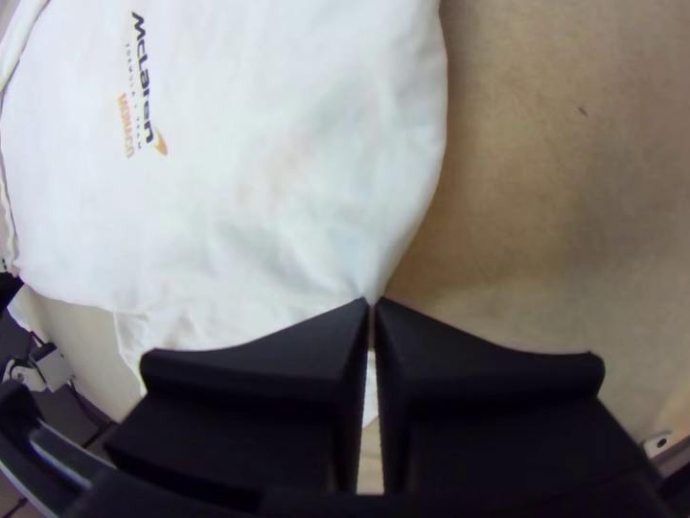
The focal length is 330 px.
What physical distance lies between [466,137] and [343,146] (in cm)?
4.0

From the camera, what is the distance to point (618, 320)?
9.7 cm

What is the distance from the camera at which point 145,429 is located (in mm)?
34

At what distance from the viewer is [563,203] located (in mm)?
90

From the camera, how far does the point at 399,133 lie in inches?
3.68

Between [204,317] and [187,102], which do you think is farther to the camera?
[204,317]

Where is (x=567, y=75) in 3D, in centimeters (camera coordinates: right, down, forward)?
(7.0, -5.6, 7.4)

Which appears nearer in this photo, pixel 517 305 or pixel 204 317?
pixel 517 305

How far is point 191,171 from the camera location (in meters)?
0.133

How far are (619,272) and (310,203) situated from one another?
119 mm

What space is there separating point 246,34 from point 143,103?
0.232 feet

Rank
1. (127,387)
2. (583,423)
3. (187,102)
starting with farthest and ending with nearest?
(127,387) → (187,102) → (583,423)

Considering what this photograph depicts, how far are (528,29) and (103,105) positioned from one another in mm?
218

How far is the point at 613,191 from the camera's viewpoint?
0.082 m

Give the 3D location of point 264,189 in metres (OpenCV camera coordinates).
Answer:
(-0.031, -0.026, 0.120)

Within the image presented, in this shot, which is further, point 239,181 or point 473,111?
point 239,181

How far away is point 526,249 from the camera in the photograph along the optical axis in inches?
3.96

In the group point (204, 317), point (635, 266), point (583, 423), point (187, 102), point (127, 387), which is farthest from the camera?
point (127, 387)

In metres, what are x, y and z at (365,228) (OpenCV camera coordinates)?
(0.007, -0.010, 0.109)

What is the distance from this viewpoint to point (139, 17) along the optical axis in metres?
0.113

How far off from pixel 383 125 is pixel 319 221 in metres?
0.040

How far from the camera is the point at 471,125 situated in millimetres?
91

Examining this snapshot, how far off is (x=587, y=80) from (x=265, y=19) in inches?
4.59
